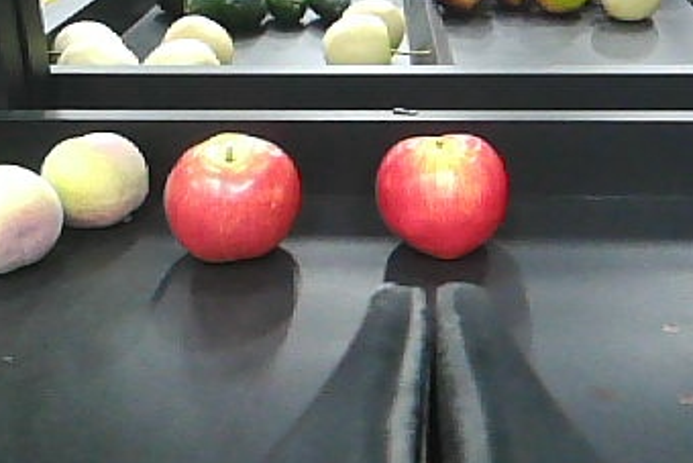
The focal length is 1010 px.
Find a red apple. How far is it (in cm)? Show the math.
Location: (235, 182)
Edge pixels: (164, 197), (300, 197)
Size in pixels = 300 − 164 = 136 px
True size ≈ 9.8 cm
Depth = focal length × true size ÷ size in pixels = 1010 × 9.8 ÷ 136 = 72.8 cm
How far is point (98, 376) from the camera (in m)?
0.617
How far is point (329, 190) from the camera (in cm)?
86.0
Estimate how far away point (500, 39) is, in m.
1.290
